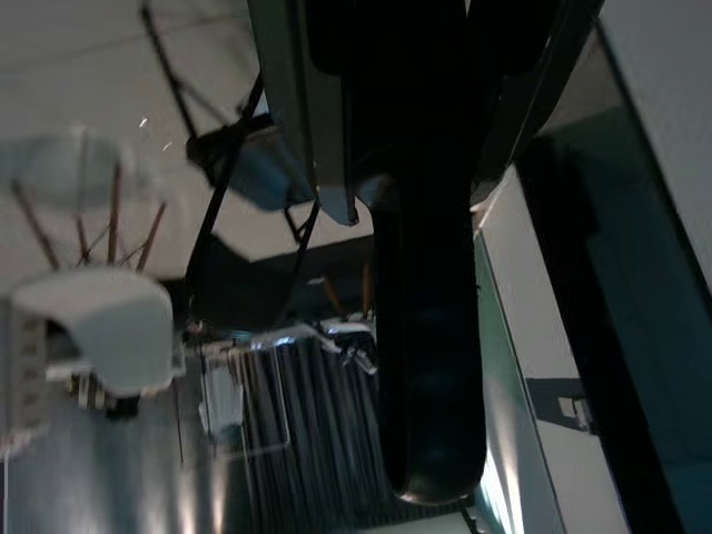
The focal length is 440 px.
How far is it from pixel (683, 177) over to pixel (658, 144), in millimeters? 105 millimeters
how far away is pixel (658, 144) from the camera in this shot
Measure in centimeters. 100.8 centimeters
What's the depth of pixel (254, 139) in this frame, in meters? 0.860 meters
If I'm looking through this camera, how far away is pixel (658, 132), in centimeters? 100.0 centimeters
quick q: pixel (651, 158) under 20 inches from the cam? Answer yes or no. No
